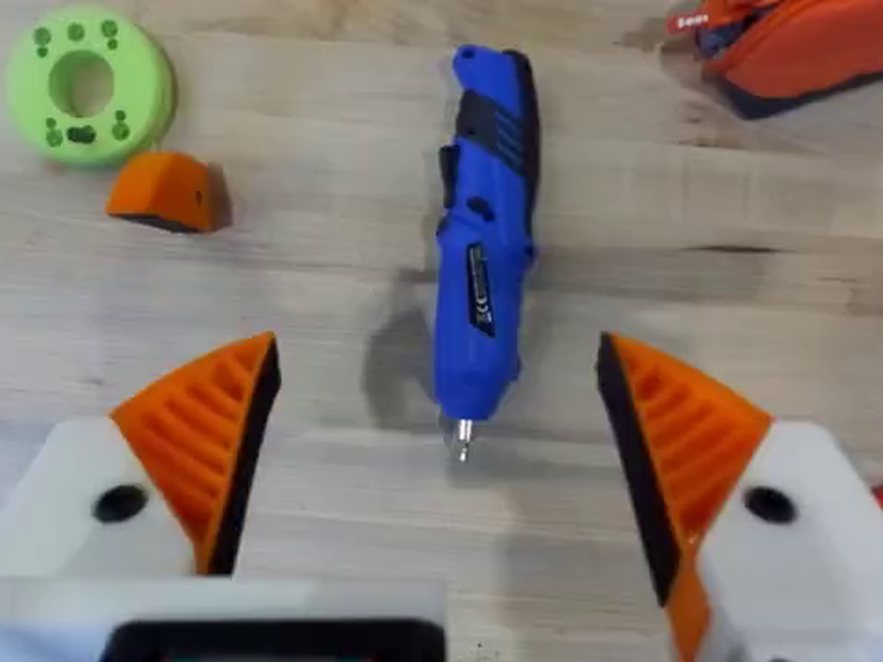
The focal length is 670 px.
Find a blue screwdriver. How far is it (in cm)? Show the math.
Pixel: (492, 153)
Edge pixels: (478, 420), (494, 49)
Size in pixels = sqrt((494 - 478)^2 + (420 - 49)^2) = 371 px
Actual size ≈ 19.9 cm
Depth = focal length * actual size / size in pixels = 670 * 19.9 / 371 = 35.9 cm
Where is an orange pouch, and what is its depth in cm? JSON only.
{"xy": [819, 46], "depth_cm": 32.2}
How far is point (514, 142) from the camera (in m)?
0.358
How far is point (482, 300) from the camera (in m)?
0.354
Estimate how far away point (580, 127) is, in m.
0.393
